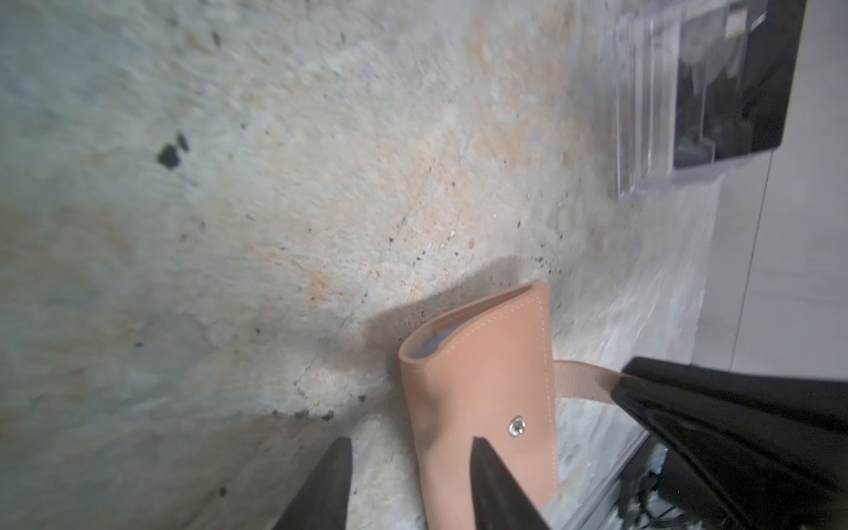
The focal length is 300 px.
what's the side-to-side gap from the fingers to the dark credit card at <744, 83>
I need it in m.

right 0.208 meters

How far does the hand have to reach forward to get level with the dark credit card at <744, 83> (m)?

0.154 meters

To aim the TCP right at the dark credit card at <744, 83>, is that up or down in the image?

up

